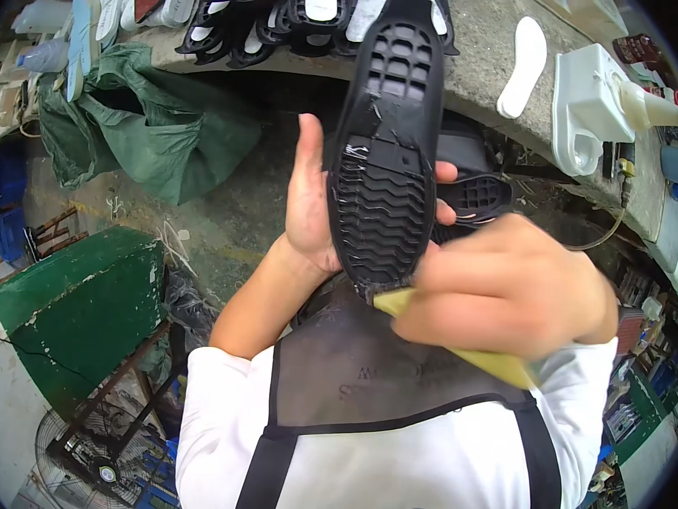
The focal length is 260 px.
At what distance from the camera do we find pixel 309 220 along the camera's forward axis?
197 millimetres

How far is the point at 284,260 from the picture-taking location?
0.235 metres

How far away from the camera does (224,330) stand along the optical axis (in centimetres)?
28.9

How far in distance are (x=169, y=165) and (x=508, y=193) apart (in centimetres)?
68.5

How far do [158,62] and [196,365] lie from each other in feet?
1.579

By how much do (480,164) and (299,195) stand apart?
12.14 inches

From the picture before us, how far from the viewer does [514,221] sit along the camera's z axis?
4.43 inches

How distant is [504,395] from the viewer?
0.564 feet

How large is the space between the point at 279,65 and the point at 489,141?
88.9cm

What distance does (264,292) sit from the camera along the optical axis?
10.02 inches

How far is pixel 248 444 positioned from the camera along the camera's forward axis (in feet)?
0.521

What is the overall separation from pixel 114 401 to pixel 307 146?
1917mm

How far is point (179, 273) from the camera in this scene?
117.8cm

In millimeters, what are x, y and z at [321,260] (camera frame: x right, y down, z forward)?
(-15, 5, 228)

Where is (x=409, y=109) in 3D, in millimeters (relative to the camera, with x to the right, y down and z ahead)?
(55, -110, 171)

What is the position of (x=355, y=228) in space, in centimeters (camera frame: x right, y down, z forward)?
(1.4, -2.1, 21.1)

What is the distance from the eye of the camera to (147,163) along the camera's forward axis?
481mm
